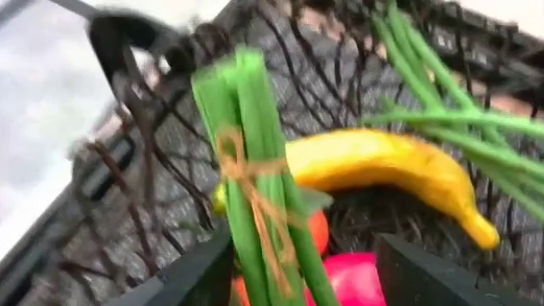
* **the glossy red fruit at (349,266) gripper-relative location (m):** right by 0.02; down by 0.04; forward by 0.05
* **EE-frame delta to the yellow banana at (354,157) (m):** right by 0.03; up by 0.00; forward by 0.11
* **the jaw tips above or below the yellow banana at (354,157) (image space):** below
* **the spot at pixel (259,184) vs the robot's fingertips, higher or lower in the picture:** higher
